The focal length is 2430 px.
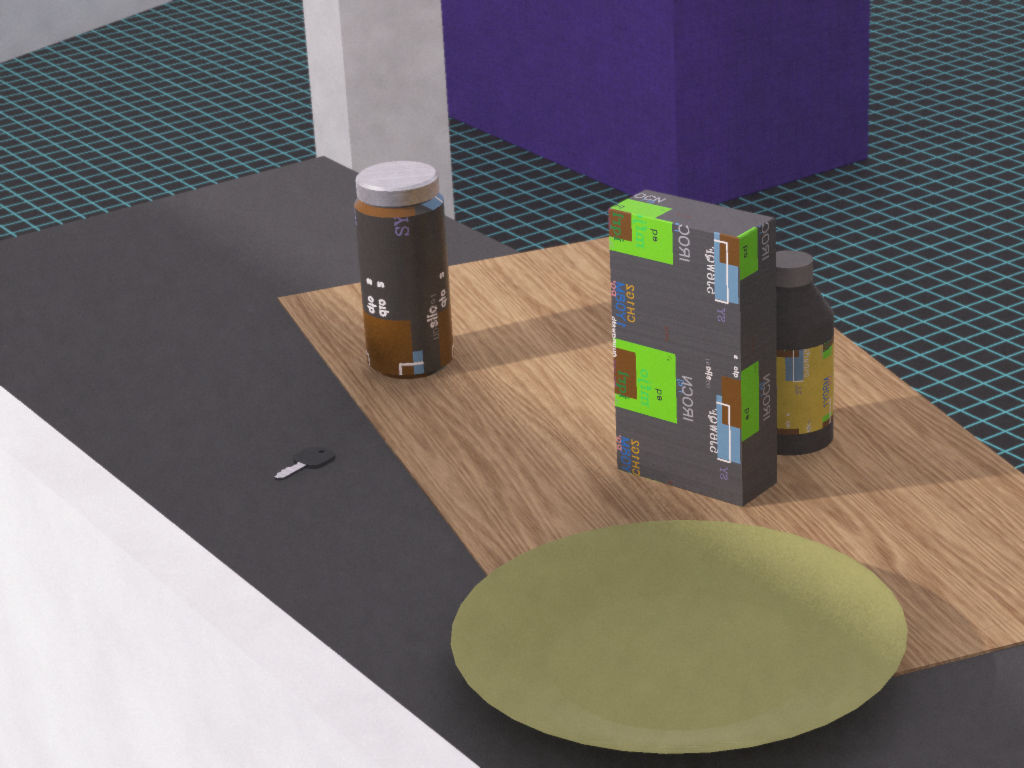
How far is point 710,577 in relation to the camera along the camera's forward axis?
4.579ft

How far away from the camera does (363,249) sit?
165.5 centimetres

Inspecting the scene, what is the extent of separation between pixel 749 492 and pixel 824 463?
7.2cm

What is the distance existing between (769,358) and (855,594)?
18.5cm

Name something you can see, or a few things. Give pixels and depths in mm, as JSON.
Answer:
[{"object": "jar", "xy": [403, 269], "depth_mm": 1647}, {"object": "key", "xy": [307, 461], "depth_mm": 1576}]

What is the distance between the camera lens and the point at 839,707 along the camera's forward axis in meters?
1.24

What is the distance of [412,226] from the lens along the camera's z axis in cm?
163.5

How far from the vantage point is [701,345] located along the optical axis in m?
1.46

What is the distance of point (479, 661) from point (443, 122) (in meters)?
1.82

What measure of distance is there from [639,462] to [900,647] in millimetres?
289

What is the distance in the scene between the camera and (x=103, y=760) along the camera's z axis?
812 millimetres

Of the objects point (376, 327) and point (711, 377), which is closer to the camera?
point (711, 377)

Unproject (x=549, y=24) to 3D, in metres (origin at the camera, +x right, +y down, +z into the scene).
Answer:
(0.070, -0.671, 4.527)

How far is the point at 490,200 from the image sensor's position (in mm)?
4480

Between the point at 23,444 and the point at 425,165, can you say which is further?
the point at 425,165

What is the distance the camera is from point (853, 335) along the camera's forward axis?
3.84 metres

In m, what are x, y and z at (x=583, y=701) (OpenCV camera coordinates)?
(0.038, 0.169, 1.290)

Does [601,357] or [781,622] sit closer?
[781,622]
